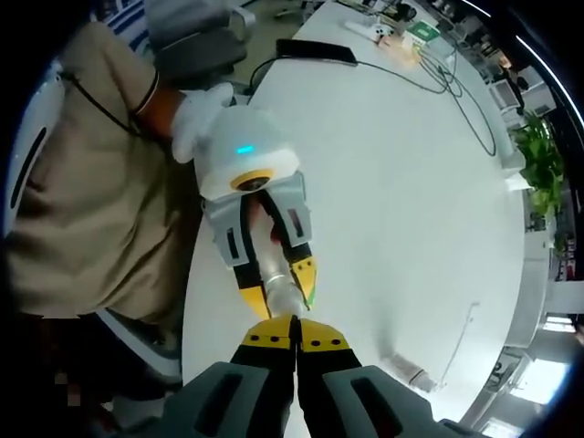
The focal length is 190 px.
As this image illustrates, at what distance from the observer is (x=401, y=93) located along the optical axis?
30.4 centimetres

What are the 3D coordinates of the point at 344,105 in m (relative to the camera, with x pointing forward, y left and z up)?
(0.267, -0.074, 0.195)

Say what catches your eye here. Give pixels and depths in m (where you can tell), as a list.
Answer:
- cover [415, 376]
- potted plant [540, 164]
- bottle [279, 290]: 0.170 m

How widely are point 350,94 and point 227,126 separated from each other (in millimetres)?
281

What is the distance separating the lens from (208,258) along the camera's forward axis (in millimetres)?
214

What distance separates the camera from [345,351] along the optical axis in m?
0.069

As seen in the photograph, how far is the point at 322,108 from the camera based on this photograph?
258 mm

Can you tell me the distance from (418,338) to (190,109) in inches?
16.58

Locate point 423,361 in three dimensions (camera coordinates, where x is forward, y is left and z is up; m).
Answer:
(0.252, -0.248, -0.273)

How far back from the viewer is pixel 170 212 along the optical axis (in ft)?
0.737

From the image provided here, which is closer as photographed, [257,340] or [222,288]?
[257,340]

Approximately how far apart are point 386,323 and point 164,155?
0.433m

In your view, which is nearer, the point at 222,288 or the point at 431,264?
the point at 222,288

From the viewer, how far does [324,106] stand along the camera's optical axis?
25.9 cm

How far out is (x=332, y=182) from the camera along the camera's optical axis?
0.247m

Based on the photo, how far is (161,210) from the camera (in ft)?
0.708

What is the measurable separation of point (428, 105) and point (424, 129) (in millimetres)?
105

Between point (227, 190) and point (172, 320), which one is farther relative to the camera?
point (172, 320)
